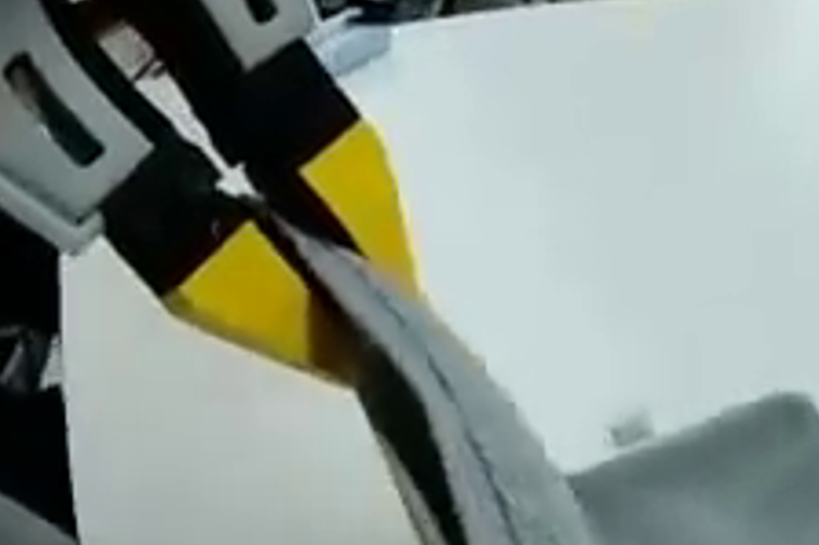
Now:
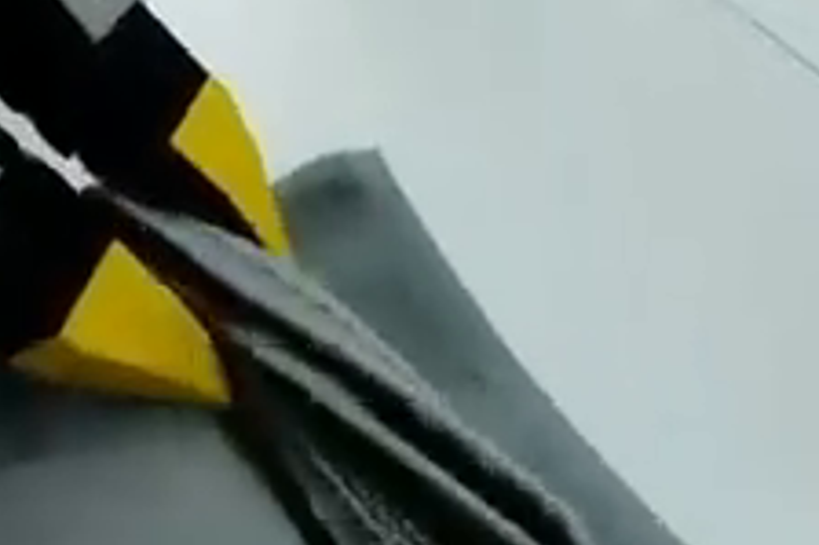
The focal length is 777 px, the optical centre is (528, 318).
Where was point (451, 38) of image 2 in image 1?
[783, 292]
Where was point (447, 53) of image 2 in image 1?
[785, 304]
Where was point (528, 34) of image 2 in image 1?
out of view
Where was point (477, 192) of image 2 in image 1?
out of view
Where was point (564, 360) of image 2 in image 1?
out of view
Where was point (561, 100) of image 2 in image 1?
out of view
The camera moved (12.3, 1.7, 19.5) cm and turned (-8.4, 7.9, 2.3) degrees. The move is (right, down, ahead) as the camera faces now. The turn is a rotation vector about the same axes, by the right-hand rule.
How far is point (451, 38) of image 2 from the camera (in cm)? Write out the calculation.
Same point in image 1: (783, 292)
Lens distortion: too large to triangulate
Depth by eye: about 28.7 cm
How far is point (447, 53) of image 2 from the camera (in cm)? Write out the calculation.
Same point in image 1: (785, 304)
Lens distortion: too large to triangulate
Depth by eye: about 27.9 cm
